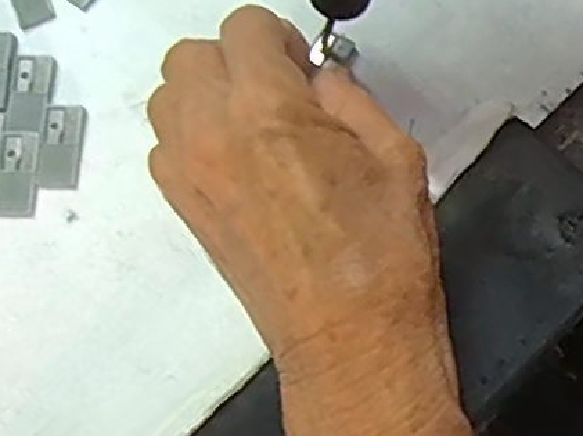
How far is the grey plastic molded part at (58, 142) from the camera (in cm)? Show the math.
Edges: (66, 106), (55, 189)
Physical size ≈ 2.8 cm
Apparent size = √((66 − 55)² + (189 − 106)²) = 84 px
Focal length ≈ 820 px
Distance = focal length × physical size ÷ apparent size = 820 × 2.8 ÷ 84 = 27.3 cm
